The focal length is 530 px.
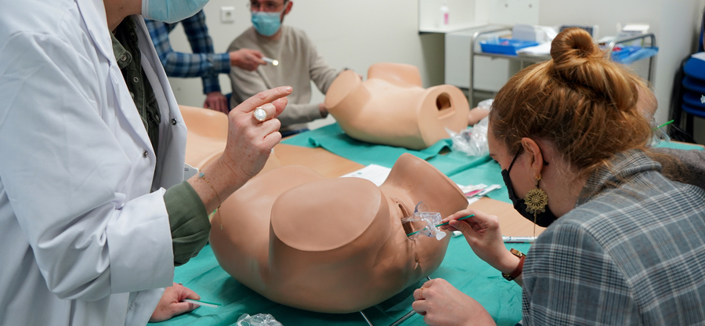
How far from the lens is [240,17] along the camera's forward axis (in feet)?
12.4

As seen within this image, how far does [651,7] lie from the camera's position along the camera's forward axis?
3.31 m

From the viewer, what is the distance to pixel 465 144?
7.43 ft

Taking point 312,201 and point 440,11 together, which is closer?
point 312,201

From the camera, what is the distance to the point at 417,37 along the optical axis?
4953mm

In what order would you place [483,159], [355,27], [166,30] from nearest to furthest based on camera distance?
1. [483,159]
2. [166,30]
3. [355,27]

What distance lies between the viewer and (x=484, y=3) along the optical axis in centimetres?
486

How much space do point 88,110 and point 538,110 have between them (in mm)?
741

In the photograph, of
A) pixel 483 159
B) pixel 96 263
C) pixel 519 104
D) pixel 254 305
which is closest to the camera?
pixel 96 263

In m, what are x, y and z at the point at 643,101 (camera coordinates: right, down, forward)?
(0.59, -0.13, 1.08)

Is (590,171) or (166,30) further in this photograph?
(166,30)

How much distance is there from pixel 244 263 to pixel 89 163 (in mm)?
531

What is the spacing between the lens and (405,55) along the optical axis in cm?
489

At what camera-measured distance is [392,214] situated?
122 cm

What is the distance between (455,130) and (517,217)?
33.4 inches

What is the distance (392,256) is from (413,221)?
12 centimetres

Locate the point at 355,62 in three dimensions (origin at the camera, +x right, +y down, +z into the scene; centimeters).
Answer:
(2, -87, 457)

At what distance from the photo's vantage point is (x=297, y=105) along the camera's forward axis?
113 inches

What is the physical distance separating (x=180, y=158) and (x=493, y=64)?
3.59 metres

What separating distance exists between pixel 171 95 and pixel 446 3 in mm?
4135

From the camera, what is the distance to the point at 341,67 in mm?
4445

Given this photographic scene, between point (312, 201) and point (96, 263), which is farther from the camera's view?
point (312, 201)

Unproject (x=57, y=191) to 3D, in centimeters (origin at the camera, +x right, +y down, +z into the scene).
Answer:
(-43, 4, 77)
